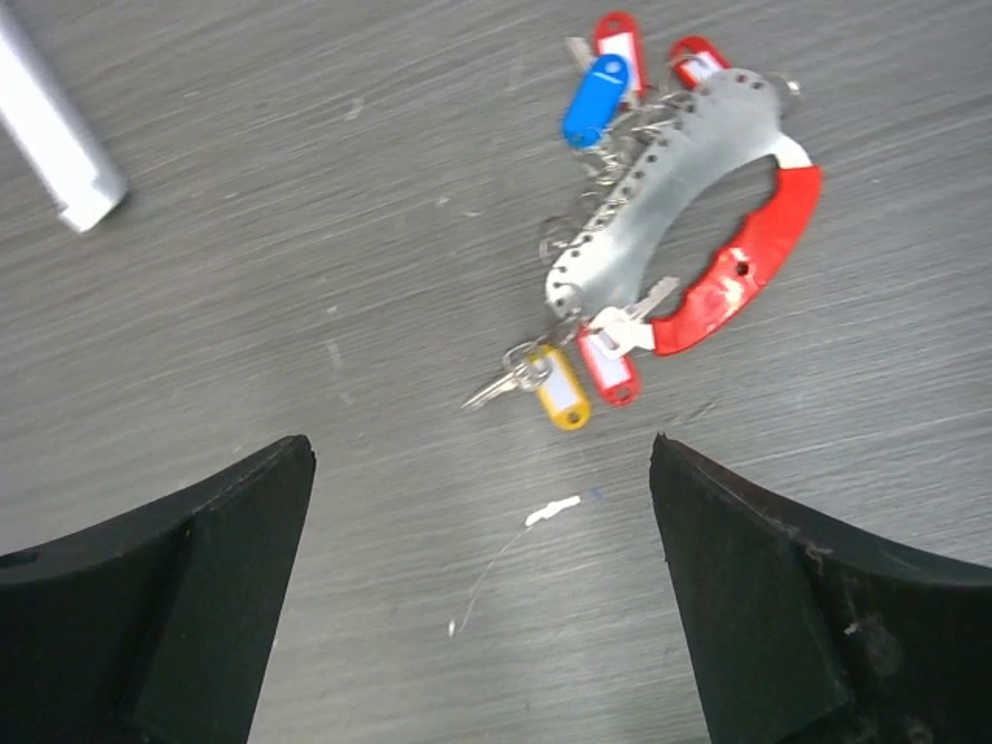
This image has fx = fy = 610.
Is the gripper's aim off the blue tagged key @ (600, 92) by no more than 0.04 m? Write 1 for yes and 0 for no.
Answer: 0
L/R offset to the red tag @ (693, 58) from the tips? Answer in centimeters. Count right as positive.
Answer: 10.5
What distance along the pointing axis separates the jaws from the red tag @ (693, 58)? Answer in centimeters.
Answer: 23.4
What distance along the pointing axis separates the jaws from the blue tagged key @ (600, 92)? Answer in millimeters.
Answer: 227
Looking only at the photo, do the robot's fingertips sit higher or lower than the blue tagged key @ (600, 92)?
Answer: lower
